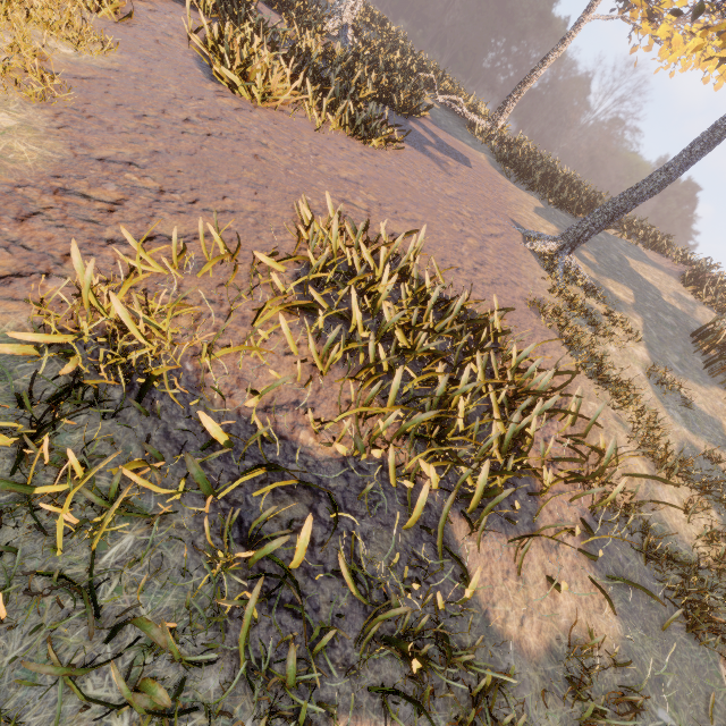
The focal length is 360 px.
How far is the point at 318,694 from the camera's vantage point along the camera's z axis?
273cm

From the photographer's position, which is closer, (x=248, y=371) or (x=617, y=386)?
(x=248, y=371)

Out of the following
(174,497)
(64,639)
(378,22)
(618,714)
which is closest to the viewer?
(64,639)

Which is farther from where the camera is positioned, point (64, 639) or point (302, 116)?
point (302, 116)

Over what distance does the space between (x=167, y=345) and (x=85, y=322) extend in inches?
28.2

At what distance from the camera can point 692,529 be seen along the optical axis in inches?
248

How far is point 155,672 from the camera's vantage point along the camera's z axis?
95.0 inches

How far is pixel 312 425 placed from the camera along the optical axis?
3922 millimetres

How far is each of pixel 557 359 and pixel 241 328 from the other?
695 centimetres

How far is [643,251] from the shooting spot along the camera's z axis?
2008 centimetres

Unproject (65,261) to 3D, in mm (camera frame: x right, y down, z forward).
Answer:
(-3377, -1152, 4117)

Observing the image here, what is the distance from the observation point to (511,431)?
498 cm

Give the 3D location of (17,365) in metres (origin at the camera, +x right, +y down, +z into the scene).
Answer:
(-3.02, 0.02, 3.18)

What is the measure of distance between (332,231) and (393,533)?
450 centimetres

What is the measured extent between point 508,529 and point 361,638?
2380 mm

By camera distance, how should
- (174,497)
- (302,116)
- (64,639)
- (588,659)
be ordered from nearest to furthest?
(64,639)
(174,497)
(588,659)
(302,116)

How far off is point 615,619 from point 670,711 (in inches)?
34.5

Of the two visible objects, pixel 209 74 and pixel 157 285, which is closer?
pixel 157 285

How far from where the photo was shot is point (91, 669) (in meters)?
2.10

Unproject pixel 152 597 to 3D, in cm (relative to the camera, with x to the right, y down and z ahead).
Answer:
(-152, 170, 263)

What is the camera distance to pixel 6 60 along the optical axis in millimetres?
6227

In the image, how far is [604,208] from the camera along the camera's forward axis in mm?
12047

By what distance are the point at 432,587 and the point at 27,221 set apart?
6137 mm
